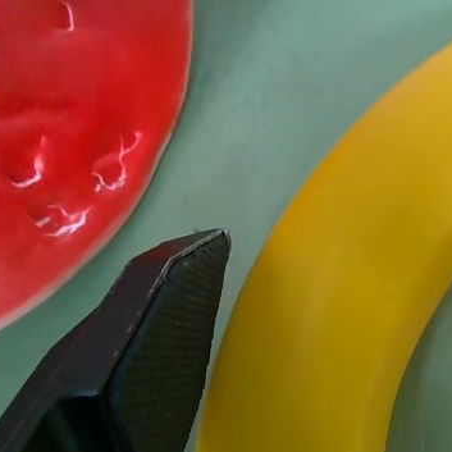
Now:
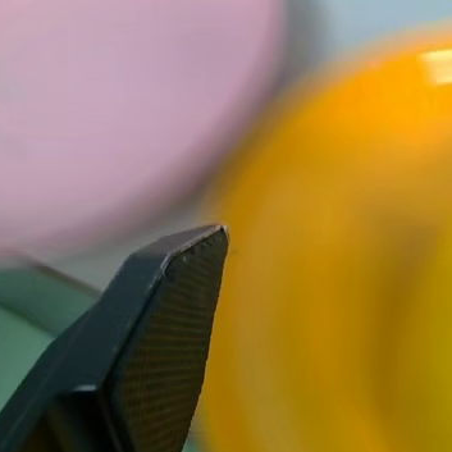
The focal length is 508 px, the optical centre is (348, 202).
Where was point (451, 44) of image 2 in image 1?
out of view
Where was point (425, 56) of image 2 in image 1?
out of view
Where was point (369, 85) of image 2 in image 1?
out of view
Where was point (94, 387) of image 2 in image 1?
on the gripper
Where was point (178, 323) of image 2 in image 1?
on the gripper
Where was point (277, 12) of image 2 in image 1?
out of view
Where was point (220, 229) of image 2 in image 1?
on the gripper
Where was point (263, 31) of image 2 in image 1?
out of view
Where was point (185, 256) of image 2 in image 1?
on the gripper
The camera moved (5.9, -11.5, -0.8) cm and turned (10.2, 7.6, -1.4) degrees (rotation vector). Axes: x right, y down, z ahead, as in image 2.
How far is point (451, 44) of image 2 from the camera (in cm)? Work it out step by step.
Same point in image 1: out of view, so can't triangulate
Depth by eye ~ 19.1 cm
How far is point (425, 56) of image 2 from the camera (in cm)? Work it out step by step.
Same point in image 1: out of view, so can't triangulate
Depth by eye ~ 19.1 cm
